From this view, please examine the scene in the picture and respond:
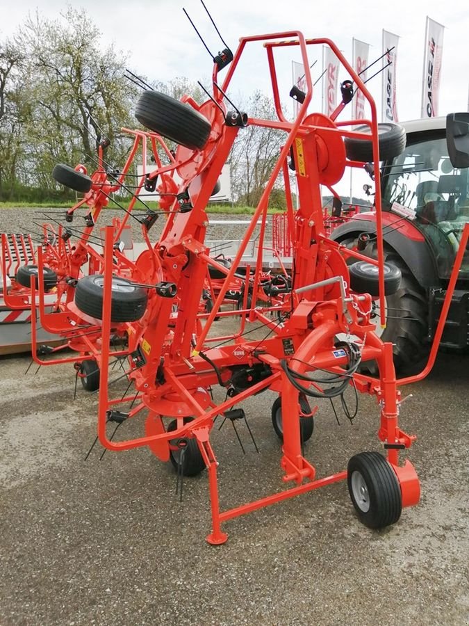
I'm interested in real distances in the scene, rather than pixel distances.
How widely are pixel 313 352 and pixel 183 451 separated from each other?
94cm

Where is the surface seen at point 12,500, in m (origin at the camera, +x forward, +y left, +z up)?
(2.52, 1.24, -1.05)

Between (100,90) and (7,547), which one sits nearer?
(7,547)

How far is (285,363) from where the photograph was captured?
7.19ft

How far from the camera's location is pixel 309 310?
8.09 feet

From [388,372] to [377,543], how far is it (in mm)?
816

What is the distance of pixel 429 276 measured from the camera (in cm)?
387

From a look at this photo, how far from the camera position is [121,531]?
7.39 ft

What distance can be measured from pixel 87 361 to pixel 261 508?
8.43 feet

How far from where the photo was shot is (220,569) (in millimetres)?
1992

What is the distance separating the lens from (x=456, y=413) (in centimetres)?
358

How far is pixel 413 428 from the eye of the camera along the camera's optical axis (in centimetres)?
333

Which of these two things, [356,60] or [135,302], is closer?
[135,302]

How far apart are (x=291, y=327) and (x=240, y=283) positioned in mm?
1871

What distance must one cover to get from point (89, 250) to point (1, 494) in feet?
6.76

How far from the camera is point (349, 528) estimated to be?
2240 mm

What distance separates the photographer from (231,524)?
89.9 inches

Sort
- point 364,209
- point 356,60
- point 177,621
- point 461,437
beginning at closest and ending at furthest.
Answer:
point 177,621 → point 461,437 → point 364,209 → point 356,60

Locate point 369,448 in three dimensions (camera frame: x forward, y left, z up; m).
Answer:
(3.04, -0.91, -0.92)

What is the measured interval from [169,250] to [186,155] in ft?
1.90

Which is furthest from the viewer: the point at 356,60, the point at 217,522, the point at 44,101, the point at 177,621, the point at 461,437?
the point at 44,101

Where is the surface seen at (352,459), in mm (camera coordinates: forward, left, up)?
(2322, -609, -753)

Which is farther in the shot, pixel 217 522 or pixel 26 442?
pixel 26 442
